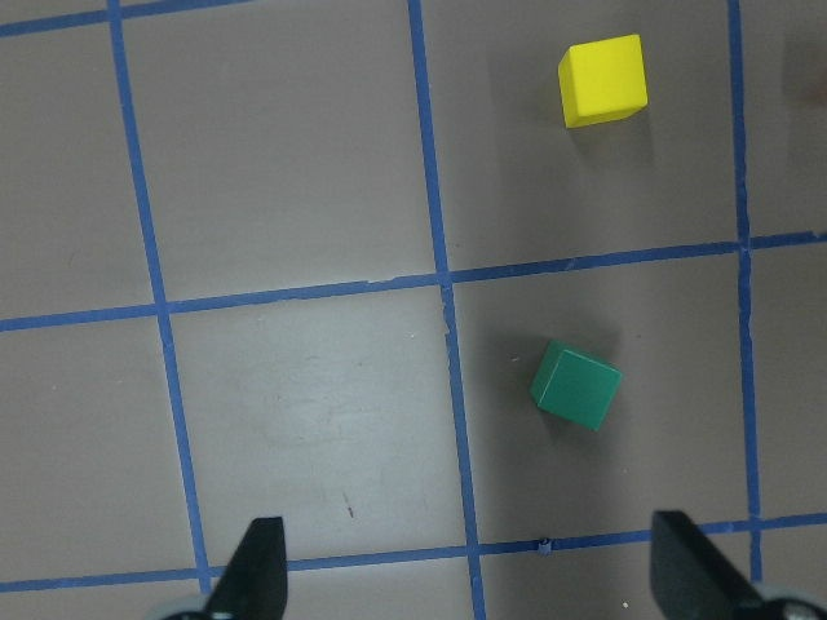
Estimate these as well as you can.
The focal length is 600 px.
Question: Give me the width of the green cube, please.
A) 105 mm
B) 58 mm
Answer: B

